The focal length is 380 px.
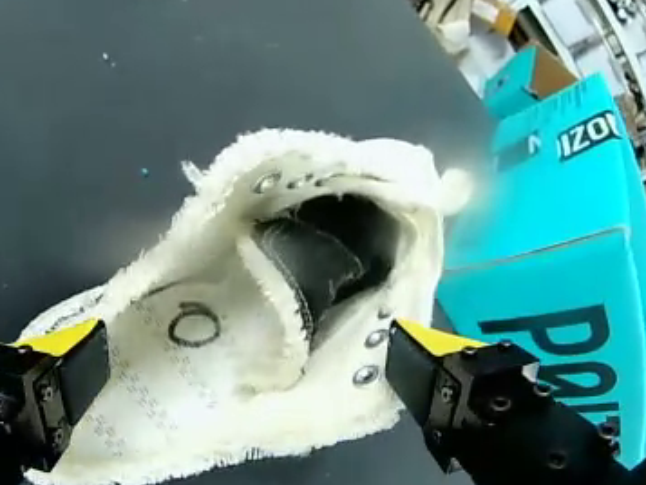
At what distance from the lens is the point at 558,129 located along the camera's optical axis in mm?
302

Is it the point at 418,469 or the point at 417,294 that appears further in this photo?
the point at 418,469

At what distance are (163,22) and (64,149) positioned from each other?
0.108m

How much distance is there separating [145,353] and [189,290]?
35 millimetres

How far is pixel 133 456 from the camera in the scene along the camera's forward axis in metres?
0.114

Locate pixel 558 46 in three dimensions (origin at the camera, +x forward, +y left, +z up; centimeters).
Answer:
(152.1, -128.3, 93.1)

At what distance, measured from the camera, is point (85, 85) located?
161 millimetres

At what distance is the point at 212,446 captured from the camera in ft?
0.385

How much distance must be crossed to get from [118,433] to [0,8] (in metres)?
0.237

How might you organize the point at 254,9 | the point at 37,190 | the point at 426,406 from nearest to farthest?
the point at 426,406 < the point at 37,190 < the point at 254,9

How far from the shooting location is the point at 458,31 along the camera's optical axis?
146.2 cm

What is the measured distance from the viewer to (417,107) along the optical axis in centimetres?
33.0

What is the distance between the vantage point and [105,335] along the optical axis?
0.102m

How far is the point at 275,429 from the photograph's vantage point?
0.120 m

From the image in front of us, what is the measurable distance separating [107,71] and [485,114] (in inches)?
16.10

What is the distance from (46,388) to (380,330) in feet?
0.365

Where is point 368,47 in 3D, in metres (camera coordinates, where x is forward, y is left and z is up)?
(0.310, -0.046, 0.171)

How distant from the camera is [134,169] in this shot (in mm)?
173

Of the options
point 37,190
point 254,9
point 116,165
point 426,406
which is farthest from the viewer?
point 254,9

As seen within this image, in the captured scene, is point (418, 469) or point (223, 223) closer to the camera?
point (223, 223)

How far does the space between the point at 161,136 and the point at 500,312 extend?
252 mm

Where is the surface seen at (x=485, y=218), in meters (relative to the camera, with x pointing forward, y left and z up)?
(0.292, -0.134, 0.016)

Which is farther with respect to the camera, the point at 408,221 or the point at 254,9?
the point at 254,9
